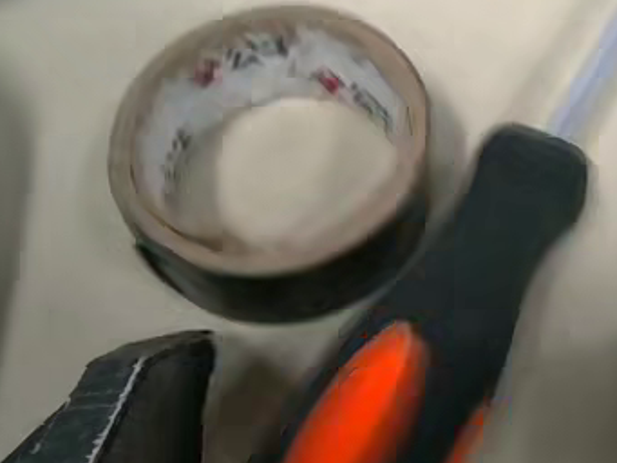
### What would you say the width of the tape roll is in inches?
1.8 inches or so.

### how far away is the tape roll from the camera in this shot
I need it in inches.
Somewhere near 4.6 inches.

